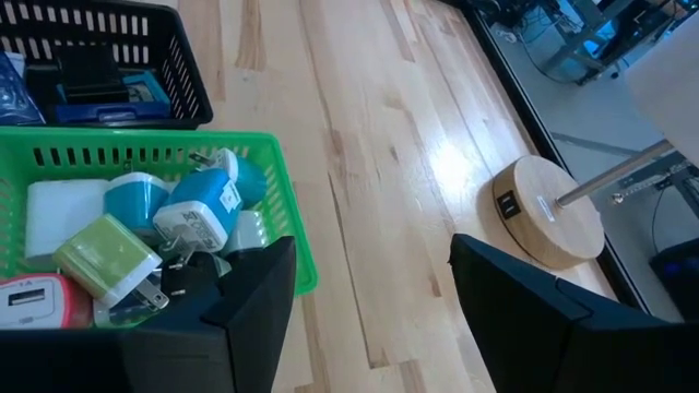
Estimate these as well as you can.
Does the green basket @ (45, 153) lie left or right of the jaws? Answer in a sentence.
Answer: To bring the tool in line with the green basket, nudge it left.
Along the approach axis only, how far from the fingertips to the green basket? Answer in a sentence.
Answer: The remaining forward travel before the fingers are even with the green basket is 3.5 inches.
